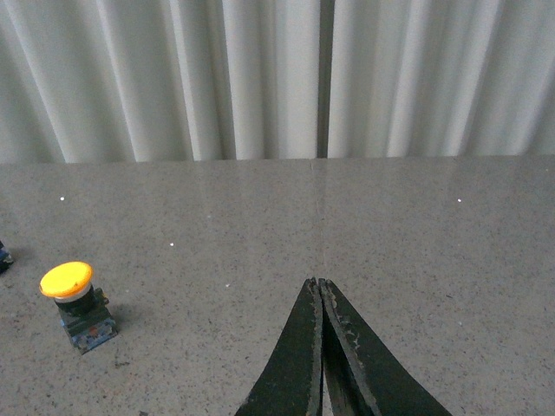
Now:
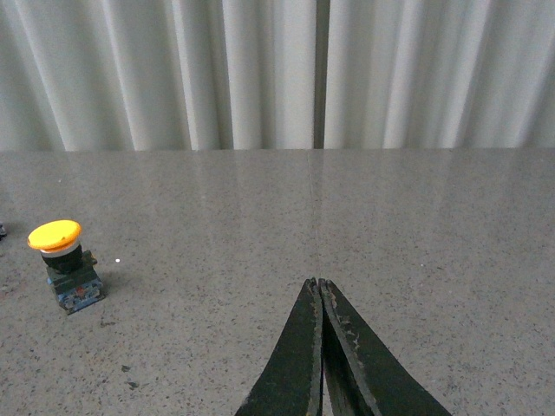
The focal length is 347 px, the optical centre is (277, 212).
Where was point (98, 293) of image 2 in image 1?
[111, 330]
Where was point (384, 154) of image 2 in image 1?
[388, 164]
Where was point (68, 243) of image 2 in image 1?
[80, 288]
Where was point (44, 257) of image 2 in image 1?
[57, 302]
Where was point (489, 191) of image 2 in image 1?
[494, 205]
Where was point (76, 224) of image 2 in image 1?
[87, 267]
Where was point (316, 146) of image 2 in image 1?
[319, 156]
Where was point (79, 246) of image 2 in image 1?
[91, 288]
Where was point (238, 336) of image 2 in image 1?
[252, 376]
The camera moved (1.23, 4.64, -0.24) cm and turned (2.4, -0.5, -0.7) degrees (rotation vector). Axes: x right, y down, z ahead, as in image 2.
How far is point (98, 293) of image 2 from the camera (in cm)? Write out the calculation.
In image 1: (111, 330)
Lens distortion: small
Corrected for the turn = (111, 330) rotated by (-2.4, 0.5, 0.7) degrees = (111, 344)
Shift in y = 344 - 293 = 51 px
Pixels from centre = 344 - 212 = 132 px
Depth = (focal length · move down - pixels from centre · move ahead) / shift = (347 · 4.64 - 132 · (-0.24)) / 51 = (1610.08 - (-31.68)) / 51 = 1641.76 / 51 = 32.2 cm
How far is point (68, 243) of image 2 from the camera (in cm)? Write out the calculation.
In image 1: (80, 288)
Lens distortion: small
Corrected for the turn = (80, 288) rotated by (-2.4, 0.5, 0.7) degrees = (81, 301)
Shift in y = 301 - 243 = 58 px
Pixels from centre = 301 - 212 = 89 px
Depth = (focal length · move down - pixels from centre · move ahead) / shift = (347 · 4.64 - 89 · (-0.24)) / 58 = (1610.08 - (-21.36)) / 58 = 1631.44 / 58 = 28.1 cm
